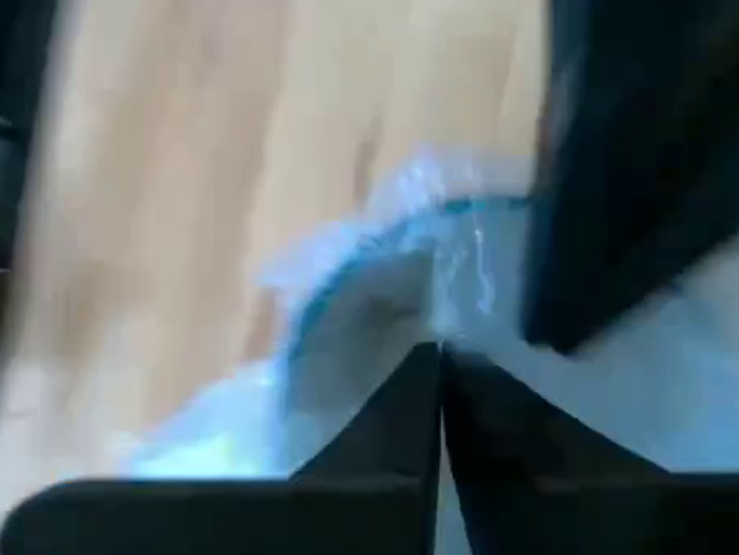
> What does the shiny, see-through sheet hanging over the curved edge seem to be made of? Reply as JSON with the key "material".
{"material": "plastic"}
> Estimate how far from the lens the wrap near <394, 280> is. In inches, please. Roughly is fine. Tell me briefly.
Estimated at 8 inches.
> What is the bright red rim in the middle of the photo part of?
The rim is blue-green rather than red, and it belongs to a round, open container.
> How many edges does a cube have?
Twelve edges
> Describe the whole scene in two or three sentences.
A blurry close-up looks down on a round, open container with a blue-green rim and filmy, pale plastic draped over its edge. It stands on a light brown, wood-look surface. Dark gripper parts cover the bottom of the view, and another dark shape comes in from the upper right.
